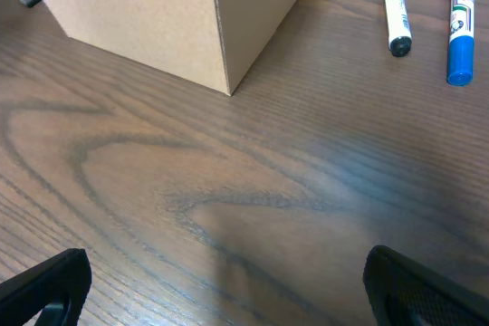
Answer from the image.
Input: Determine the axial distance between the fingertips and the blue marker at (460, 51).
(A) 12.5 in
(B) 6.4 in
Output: B
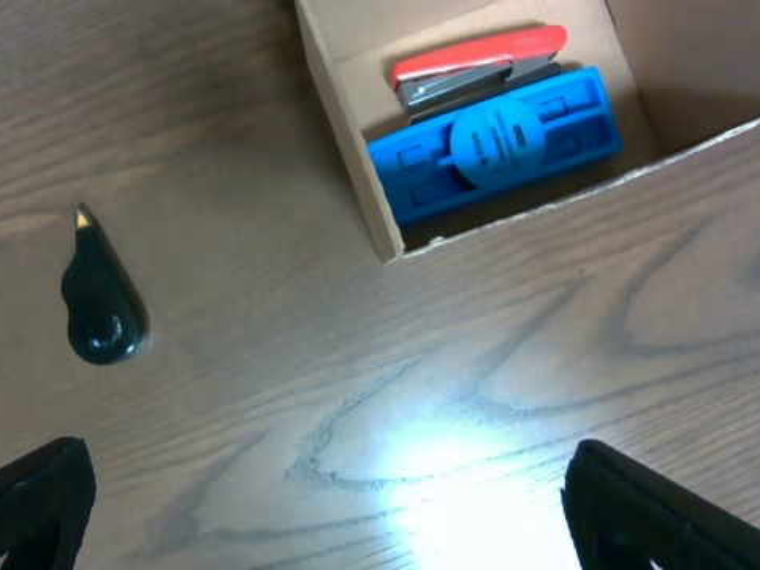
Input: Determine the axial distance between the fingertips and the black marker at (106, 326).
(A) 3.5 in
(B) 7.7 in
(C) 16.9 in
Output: B
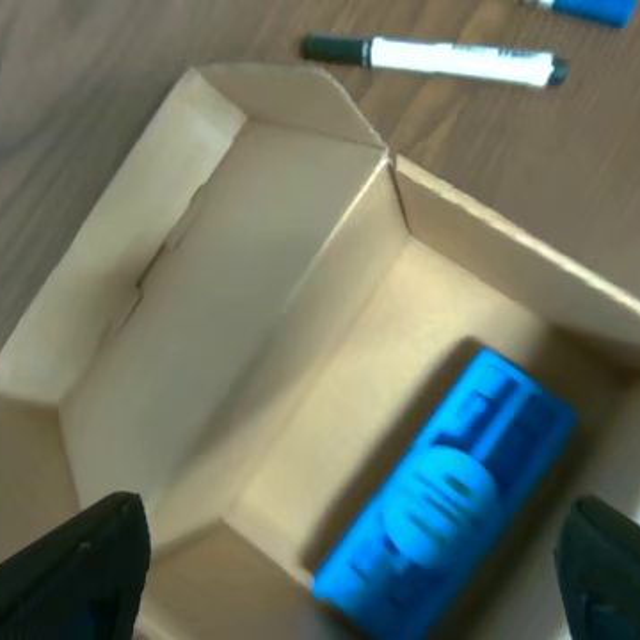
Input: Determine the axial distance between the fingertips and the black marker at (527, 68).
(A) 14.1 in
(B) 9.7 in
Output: B
